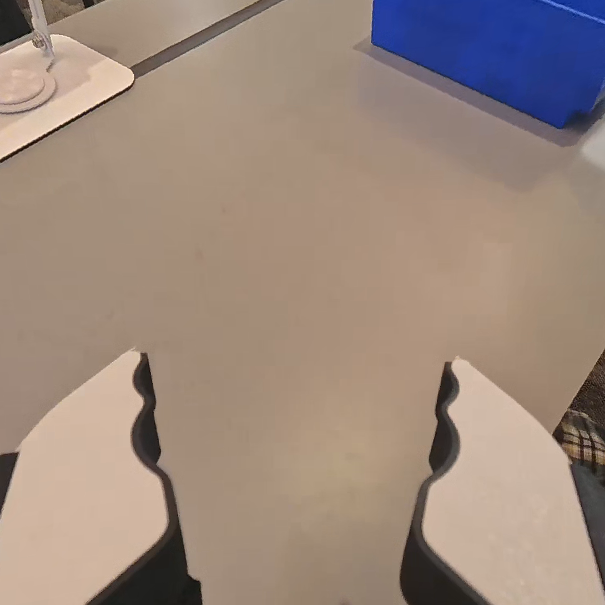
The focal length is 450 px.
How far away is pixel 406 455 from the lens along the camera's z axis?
0.299 meters

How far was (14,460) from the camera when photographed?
0.080 meters

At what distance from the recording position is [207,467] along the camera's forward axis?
290 millimetres

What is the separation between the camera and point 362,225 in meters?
0.444

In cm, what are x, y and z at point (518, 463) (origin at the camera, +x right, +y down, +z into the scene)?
(4.2, 3.2, 8.2)

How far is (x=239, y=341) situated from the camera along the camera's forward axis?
35.8cm

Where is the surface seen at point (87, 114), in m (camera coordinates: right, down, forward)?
(-0.237, -0.193, 0.544)

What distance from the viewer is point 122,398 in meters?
0.099

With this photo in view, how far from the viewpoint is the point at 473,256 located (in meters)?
0.421

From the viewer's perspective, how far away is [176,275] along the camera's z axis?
399mm

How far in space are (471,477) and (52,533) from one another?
7.2 centimetres

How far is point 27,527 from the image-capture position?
0.065m

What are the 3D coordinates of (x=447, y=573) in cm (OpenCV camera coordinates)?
(2.2, 4.1, 6.0)
